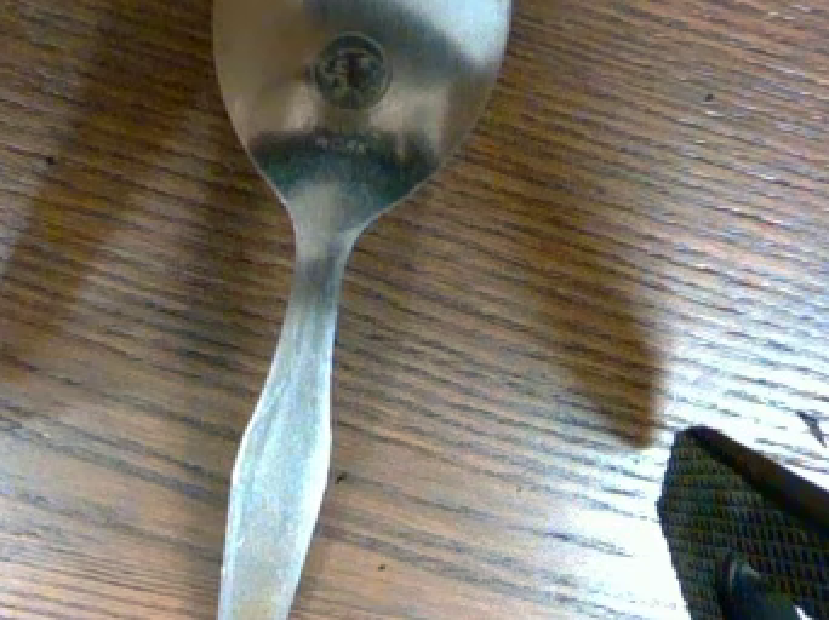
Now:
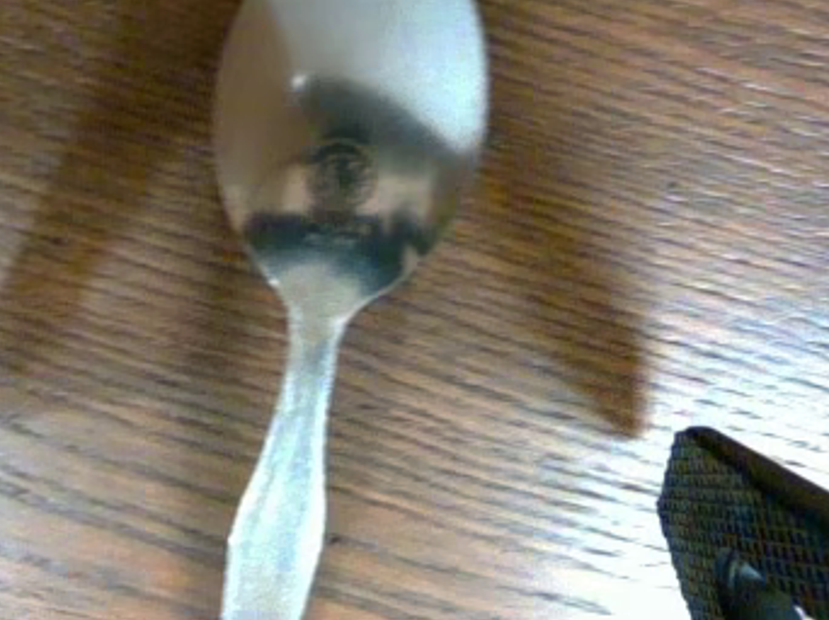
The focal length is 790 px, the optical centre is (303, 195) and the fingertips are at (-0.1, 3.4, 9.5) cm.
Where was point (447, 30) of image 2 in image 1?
out of view
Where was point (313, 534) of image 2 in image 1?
[319, 469]
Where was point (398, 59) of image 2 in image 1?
out of view
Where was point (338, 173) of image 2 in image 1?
[347, 70]
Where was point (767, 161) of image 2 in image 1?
[812, 71]
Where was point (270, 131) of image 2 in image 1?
[274, 32]
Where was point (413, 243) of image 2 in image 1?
[428, 151]
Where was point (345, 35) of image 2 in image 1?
out of view
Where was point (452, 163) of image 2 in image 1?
[470, 62]
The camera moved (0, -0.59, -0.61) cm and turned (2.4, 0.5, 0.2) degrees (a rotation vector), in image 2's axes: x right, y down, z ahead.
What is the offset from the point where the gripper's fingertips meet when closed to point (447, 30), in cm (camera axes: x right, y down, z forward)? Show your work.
Match in image 1: out of view, so can't triangulate
Depth ≈ 8.0 cm
Right of the camera = (x - centre x) * depth / focal length = (447 - 303) * 8.0 / 790 = 1.5 cm
Down from the camera = (y - centre y) * depth / focal length = (30 - 195) * 8.0 / 790 = -1.7 cm
From the fingertips = (right, down, depth) - fingertips = (1.5, -1.7, 8.0) - (-0.1, 3.4, 9.5) = (1.6, -5.1, -1.5) cm
If I closed now, would that point be between the fingertips? no
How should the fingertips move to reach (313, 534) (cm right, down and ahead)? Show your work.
Match in image 1: (319, 469)
Lens distortion: small
Corrected for the turn = (319, 469) rotated by (-2.4, -0.5, -0.2) degrees = (313, 507)
Parallax in y = 507 - 534 = -27 px
Pixels from centre = 507 - 195 = 312 px
Depth = (focal length * move down - pixels from centre * move ahead) / parallax = (790 * (-0.59) - 312 * (-0.61)) / (-27) = (-466.1 - (-190.32)) / (-27) = -275.78 / (-27) = 10.2 cm
Right of the camera = (x - centre x) * depth / focal length = (313 - 303) * 10.2 / 790 = 0.1 cm
Down from the camera = (y - centre y) * depth / focal length = (534 - 195) * 10.2 / 790 = 4.4 cm
From the fingertips = (right, down, depth) - fingertips = (0.1, 4.4, 10.2) - (-0.1, 3.4, 9.5) = (0.2, 1.0, 0.7) cm
If I closed now, would that point be between the fingertips? maybe
